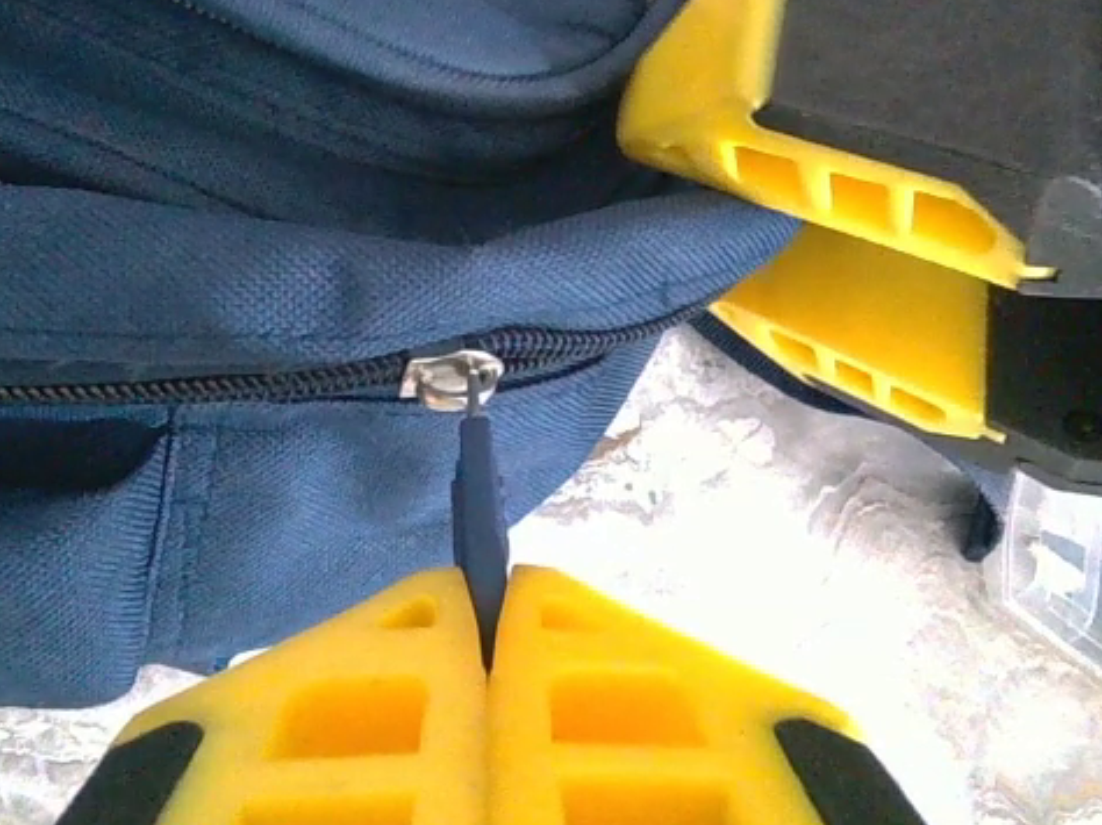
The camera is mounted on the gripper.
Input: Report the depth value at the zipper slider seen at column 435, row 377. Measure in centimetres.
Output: Around 11.3 centimetres.
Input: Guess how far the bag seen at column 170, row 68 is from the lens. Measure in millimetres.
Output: The bag seen at column 170, row 68 sits about 127 millimetres away.
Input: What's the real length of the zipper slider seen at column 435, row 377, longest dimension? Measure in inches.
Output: It measures roughly 0.5 inches.
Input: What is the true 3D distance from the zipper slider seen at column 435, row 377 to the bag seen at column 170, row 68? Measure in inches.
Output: Somewhere around 2.3 inches.
